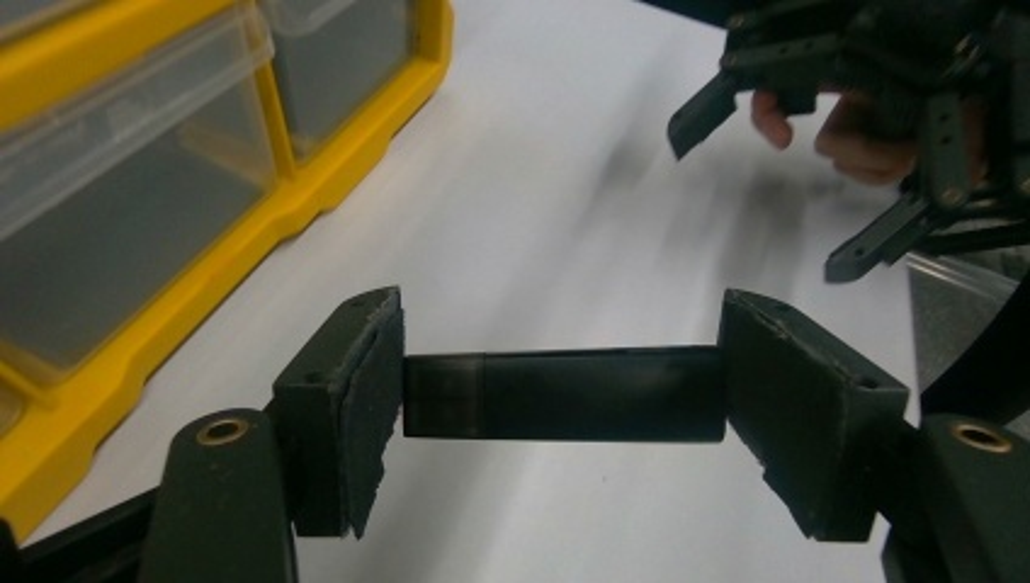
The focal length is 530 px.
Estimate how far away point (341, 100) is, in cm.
25.1
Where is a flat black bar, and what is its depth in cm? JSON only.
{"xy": [564, 394], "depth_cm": 8.4}
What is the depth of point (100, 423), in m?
0.173
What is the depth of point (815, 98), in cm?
24.6
